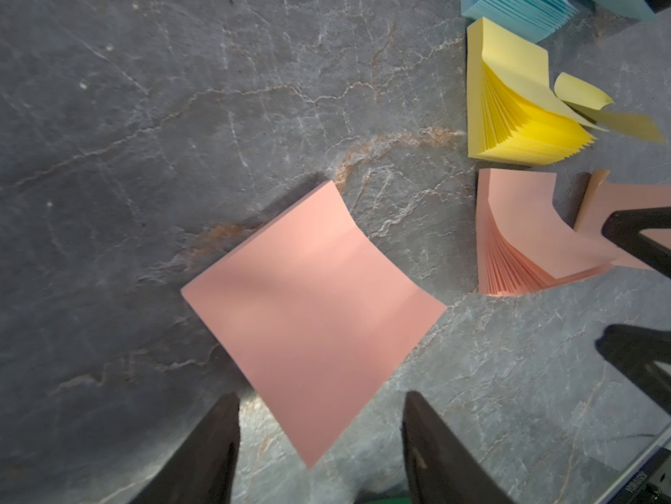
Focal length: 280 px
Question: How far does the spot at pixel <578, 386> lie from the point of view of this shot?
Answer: 10.4 inches

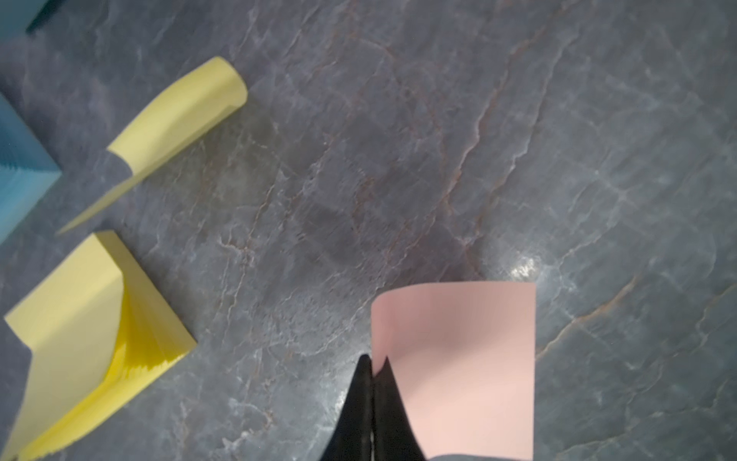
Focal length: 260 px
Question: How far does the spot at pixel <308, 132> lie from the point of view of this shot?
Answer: 5.0 inches

